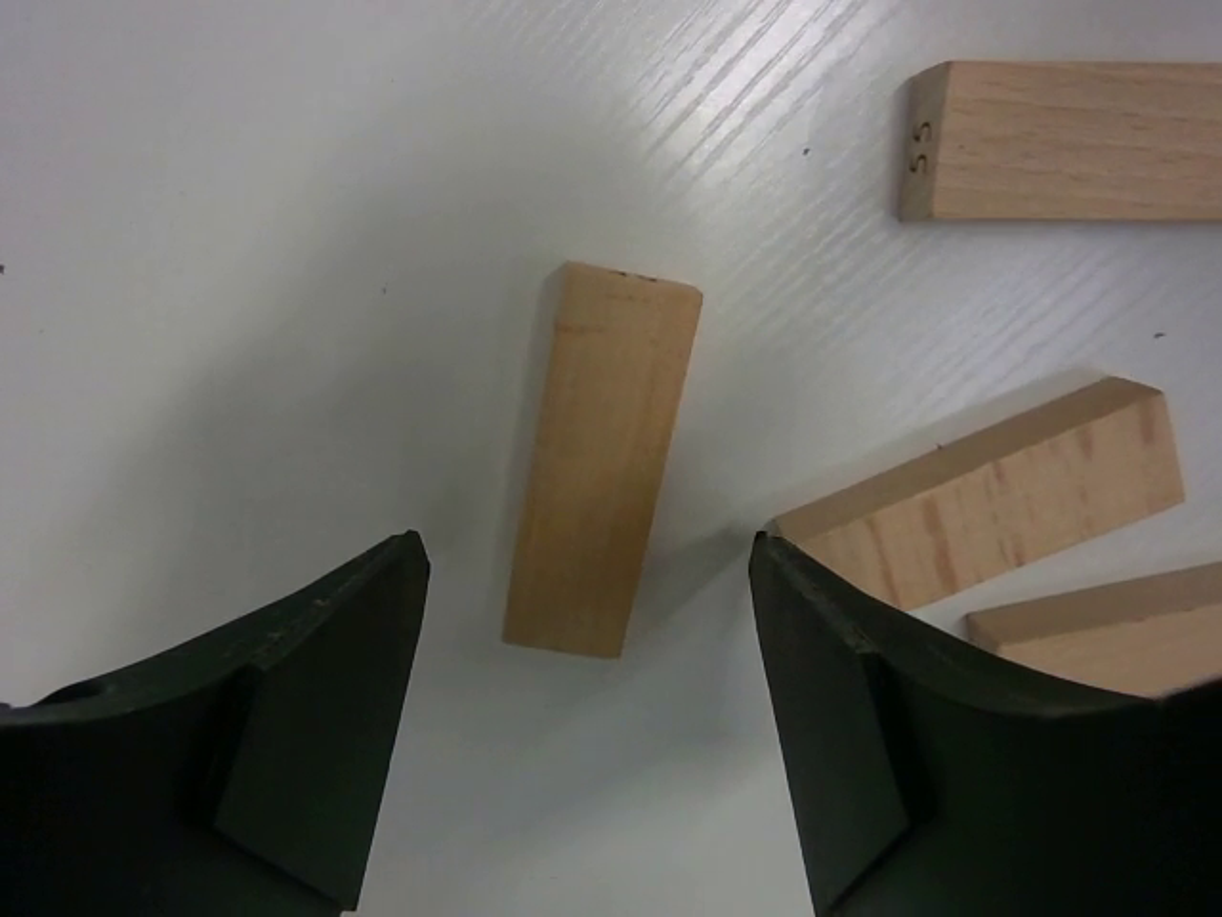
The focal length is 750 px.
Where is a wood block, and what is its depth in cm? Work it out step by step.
Position in the image: (1079, 467)
Opposite edges: (961, 440), (1012, 568)
Size in the image = √((1012 - 961)² + (568 - 440)²) = 138 px
True size ≈ 2.7 cm
Depth = focal length × true size / size in the image = 750 × 2.7 / 138 = 14.7 cm
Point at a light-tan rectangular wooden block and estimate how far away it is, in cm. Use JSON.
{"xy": [1142, 639], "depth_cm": 15.6}
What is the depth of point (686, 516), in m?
0.155
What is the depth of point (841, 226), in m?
0.137
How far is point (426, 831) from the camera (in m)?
0.181
